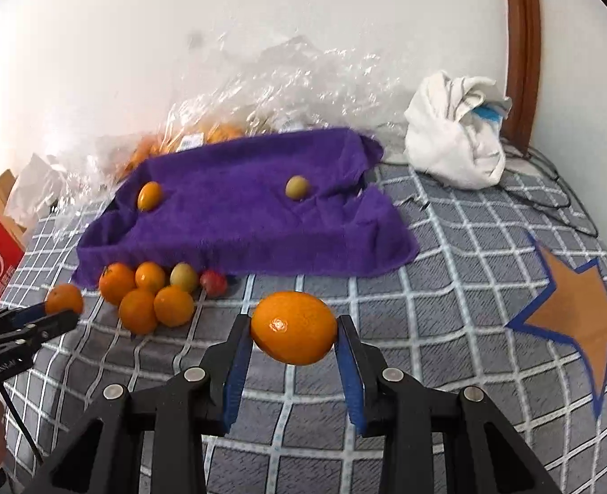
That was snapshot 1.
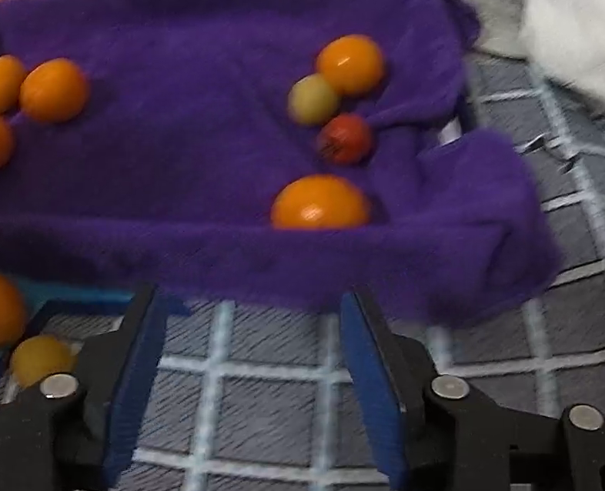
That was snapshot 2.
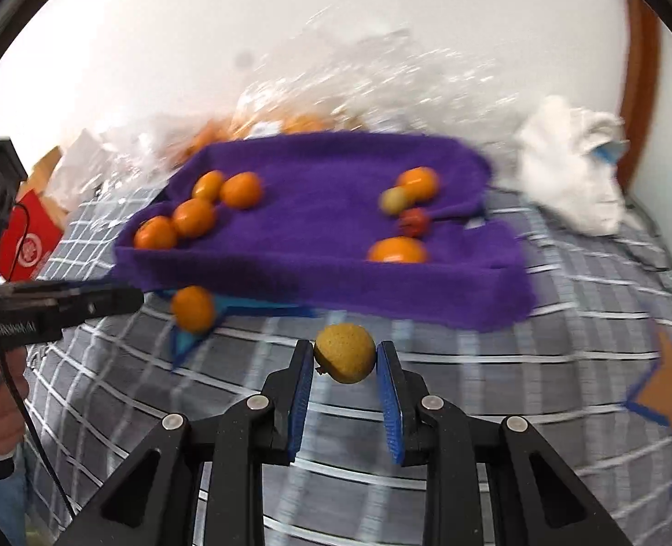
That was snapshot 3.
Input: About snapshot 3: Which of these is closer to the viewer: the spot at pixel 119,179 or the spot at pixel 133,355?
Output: the spot at pixel 133,355
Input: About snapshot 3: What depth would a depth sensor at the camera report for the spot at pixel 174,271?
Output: 19.7 centimetres
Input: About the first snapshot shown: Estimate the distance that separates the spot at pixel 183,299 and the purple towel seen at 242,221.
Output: 11.1 centimetres
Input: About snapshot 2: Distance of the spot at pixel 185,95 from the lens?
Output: 25.2 centimetres
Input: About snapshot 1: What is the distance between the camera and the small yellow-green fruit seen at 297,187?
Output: 28.6 centimetres
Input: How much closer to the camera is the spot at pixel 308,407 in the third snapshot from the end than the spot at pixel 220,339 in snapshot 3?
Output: 2.9 centimetres
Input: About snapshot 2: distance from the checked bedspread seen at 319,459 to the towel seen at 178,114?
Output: 18.7 centimetres
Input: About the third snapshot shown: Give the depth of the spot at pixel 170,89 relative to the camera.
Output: 41.8 centimetres
